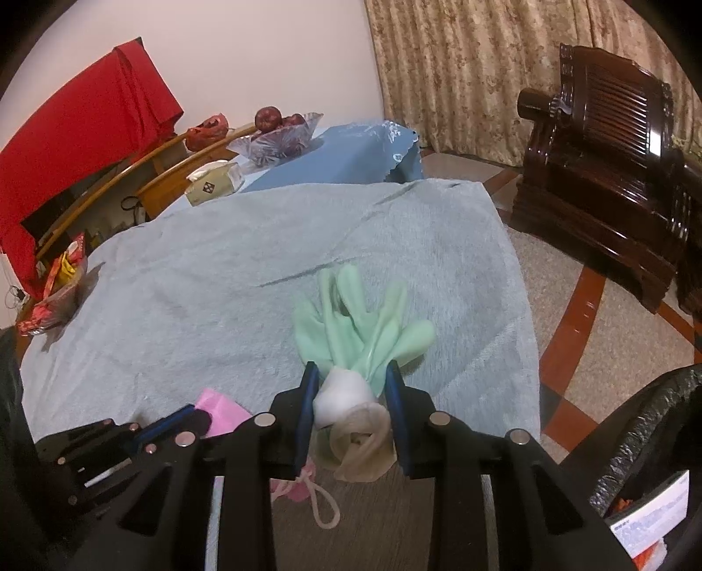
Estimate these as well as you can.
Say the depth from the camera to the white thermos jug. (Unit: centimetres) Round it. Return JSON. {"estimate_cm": null}
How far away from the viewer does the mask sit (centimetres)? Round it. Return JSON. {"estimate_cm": 15}
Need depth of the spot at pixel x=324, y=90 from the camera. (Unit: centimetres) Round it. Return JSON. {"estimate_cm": 158}
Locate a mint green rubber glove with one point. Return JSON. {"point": [364, 325]}
